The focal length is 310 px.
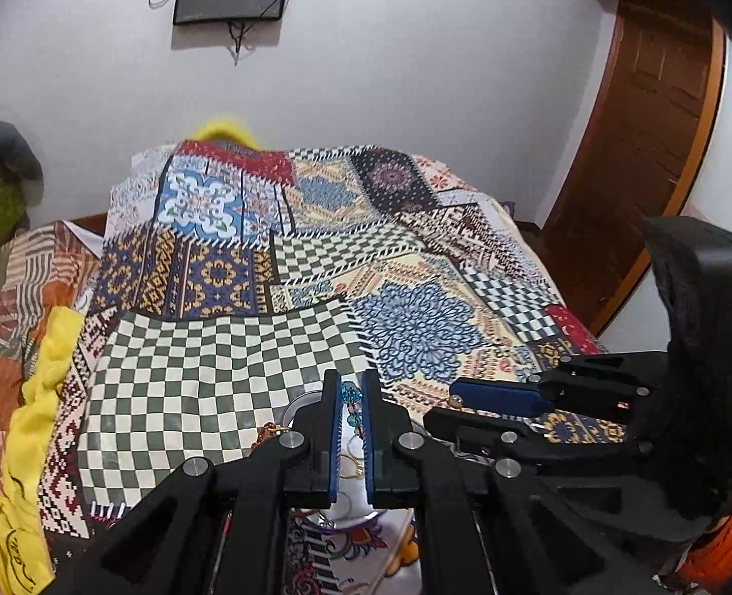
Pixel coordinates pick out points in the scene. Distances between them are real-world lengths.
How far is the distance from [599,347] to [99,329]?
613 mm

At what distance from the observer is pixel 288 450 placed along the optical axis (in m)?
0.075

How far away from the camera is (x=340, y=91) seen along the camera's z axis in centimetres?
107.0

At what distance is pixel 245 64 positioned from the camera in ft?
2.834

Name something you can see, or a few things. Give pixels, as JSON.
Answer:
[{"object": "yellow cloth", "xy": [43, 390]}, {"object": "teal beaded bracelet", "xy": [352, 396]}, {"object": "brown door", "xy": [648, 141]}]

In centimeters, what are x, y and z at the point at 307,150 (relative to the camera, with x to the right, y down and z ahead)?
(-13.7, -35.1, 68.3)

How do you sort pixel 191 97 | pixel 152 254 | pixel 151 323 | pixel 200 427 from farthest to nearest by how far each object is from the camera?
pixel 191 97 > pixel 152 254 > pixel 151 323 > pixel 200 427

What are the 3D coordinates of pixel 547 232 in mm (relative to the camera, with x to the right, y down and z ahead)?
(1285, -461, 1913)

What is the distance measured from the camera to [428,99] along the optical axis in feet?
3.940

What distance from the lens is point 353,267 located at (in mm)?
382

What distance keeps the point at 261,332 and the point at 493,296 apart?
28.7 centimetres

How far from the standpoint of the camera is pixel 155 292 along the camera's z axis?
27.0 centimetres

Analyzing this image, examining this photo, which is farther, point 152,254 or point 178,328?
point 152,254

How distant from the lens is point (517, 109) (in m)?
1.338

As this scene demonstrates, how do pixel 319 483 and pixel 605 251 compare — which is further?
pixel 605 251

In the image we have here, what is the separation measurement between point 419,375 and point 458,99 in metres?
1.456

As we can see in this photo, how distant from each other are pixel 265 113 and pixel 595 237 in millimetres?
1899

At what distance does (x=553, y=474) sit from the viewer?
82 mm
